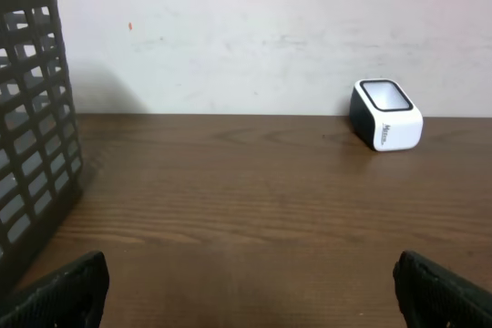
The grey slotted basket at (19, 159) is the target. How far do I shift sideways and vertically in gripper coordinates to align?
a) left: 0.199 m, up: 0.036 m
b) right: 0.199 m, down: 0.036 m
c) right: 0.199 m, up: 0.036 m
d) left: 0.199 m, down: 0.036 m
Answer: d
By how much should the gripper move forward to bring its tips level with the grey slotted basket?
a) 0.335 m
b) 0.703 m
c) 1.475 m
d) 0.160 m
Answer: d
